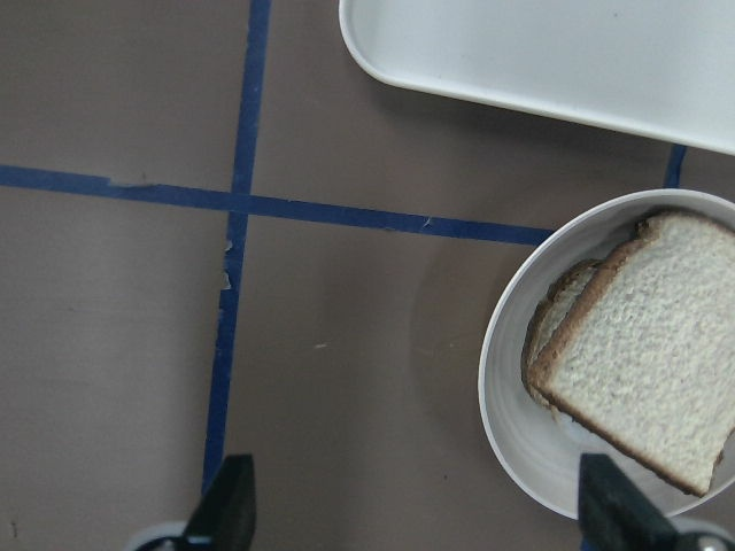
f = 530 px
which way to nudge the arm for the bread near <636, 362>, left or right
The answer is right.

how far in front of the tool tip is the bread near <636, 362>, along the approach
Close to 4.2 inches.

